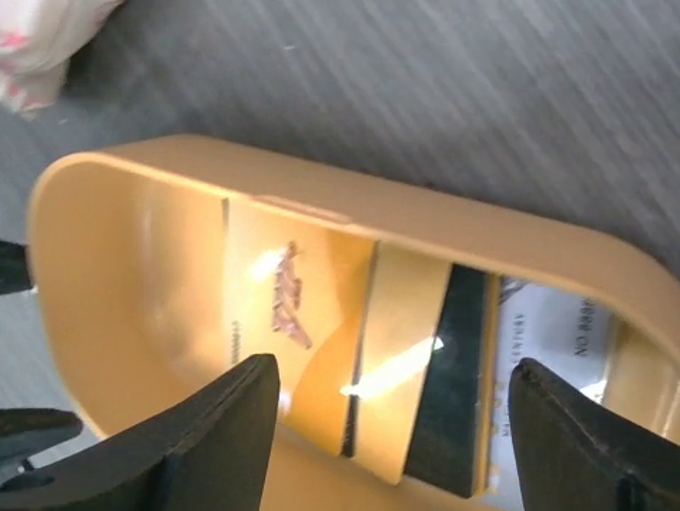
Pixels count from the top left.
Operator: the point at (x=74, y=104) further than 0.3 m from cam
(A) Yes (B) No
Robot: B
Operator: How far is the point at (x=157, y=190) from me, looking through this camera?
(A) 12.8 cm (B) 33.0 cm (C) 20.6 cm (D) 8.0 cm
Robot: C
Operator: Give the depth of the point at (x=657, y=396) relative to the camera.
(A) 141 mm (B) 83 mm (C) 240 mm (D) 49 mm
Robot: A
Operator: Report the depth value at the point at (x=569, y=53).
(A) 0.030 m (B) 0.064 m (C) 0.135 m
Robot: C
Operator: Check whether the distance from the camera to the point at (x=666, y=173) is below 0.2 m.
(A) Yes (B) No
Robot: A
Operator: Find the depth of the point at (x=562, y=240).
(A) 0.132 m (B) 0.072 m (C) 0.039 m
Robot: A
